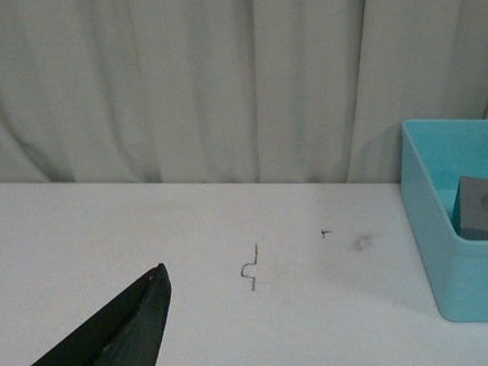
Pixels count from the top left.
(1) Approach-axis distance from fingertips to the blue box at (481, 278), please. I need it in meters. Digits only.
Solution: 0.205
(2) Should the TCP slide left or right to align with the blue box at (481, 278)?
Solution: right
